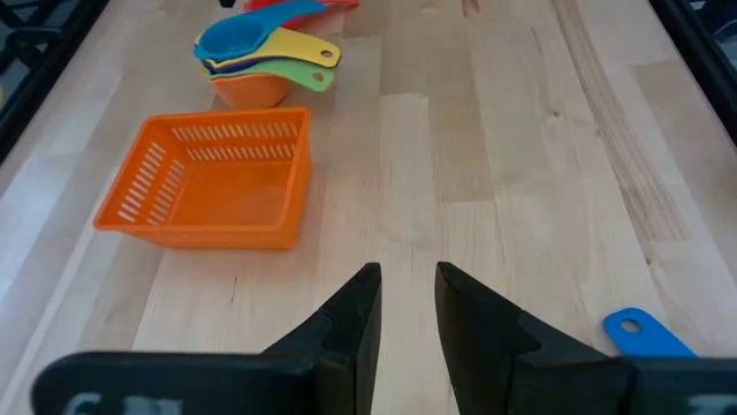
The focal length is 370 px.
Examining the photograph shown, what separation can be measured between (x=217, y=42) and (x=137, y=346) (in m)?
0.279

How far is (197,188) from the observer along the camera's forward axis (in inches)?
13.79

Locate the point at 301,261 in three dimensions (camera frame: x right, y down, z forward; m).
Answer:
(-0.056, 0.040, 0.297)

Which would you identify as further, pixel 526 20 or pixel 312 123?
pixel 526 20

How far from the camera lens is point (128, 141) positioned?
404mm

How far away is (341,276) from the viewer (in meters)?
0.286

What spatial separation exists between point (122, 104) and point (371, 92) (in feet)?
0.988

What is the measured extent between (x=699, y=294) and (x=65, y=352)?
46.0 cm

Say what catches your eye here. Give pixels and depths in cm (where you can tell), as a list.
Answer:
- basket (219, 225)
- blue cup (645, 334): 22.5 cm

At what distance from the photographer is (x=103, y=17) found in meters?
0.553

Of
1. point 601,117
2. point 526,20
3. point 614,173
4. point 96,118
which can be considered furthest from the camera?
point 96,118

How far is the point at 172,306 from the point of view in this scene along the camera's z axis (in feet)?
0.966

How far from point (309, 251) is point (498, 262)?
0.477 ft

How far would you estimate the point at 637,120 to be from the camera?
0.316 m

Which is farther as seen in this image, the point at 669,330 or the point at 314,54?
the point at 314,54

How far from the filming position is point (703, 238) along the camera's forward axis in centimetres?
25.8

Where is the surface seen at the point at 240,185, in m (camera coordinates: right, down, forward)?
(-0.122, -0.024, 0.345)

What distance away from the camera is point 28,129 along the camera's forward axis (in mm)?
440
